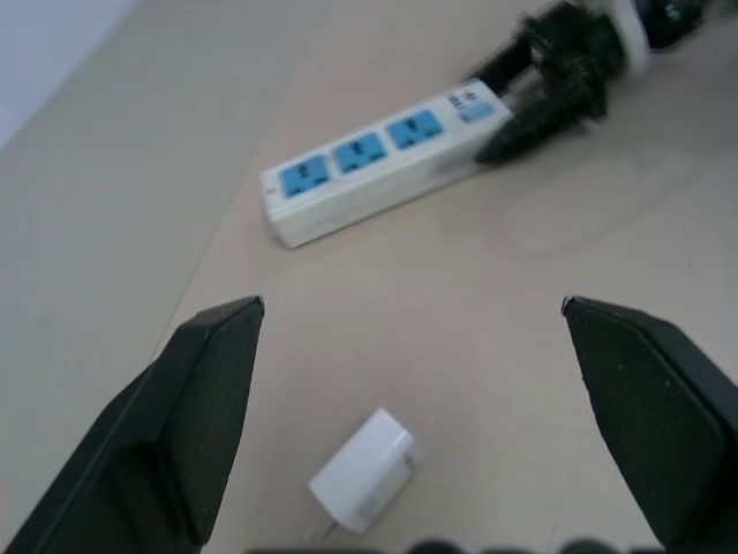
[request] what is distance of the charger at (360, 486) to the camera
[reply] 0.189 m
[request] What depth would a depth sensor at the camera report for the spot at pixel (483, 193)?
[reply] 0.297 m
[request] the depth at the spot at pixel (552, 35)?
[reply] 0.271 m
